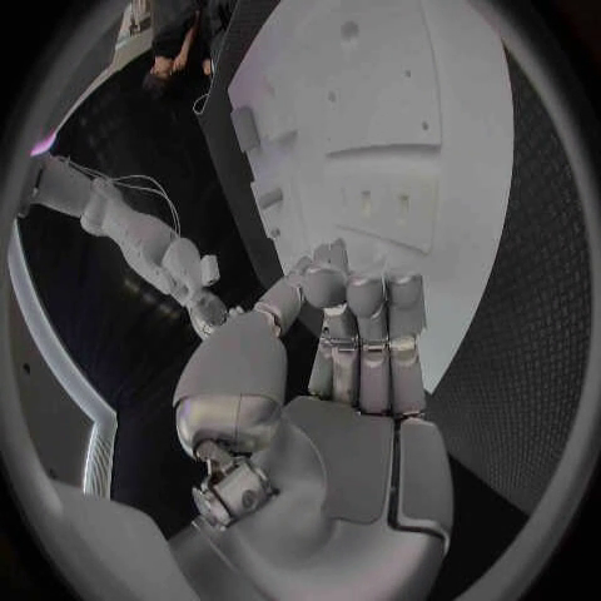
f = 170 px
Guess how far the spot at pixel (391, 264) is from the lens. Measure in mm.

approximately 161 mm

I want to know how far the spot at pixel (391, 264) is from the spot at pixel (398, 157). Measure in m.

approximately 0.085 m

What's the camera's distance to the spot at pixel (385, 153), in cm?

approximately 10.9 cm

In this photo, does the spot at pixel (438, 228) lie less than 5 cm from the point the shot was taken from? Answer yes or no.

no

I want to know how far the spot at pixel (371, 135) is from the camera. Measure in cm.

approximately 10.3 cm

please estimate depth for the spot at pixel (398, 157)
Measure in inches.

approximately 4.0 in

